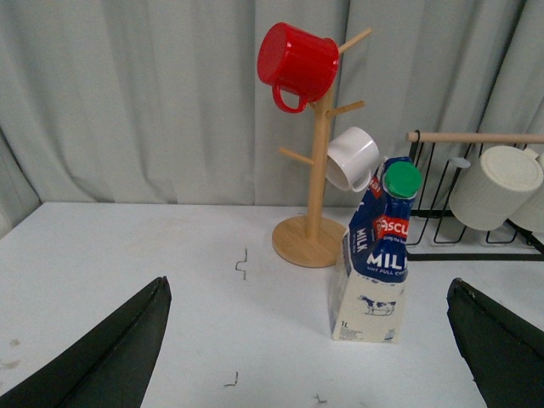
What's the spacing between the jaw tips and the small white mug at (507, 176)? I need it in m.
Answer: 0.43
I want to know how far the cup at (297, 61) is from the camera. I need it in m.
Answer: 0.36
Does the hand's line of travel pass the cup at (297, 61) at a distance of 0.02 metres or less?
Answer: No
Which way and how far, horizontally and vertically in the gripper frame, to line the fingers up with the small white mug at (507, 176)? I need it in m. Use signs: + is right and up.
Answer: (0.28, -0.10)
